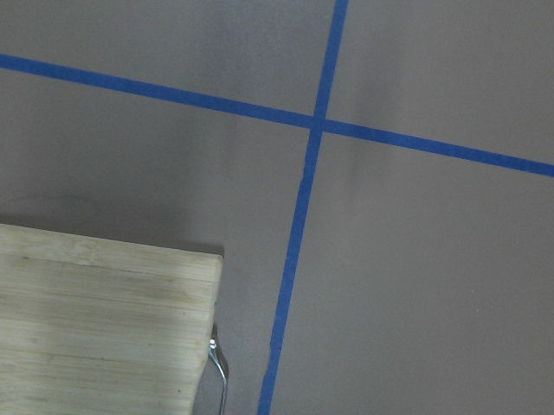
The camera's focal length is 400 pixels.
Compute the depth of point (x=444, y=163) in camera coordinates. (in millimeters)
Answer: 335 mm
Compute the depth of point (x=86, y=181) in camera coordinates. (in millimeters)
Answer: 304 mm
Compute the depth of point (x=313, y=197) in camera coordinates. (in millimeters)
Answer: 324 mm
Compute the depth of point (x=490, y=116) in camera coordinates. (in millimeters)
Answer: 337 mm
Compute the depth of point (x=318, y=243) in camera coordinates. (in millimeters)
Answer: 326 mm
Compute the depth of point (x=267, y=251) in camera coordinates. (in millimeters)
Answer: 321 mm
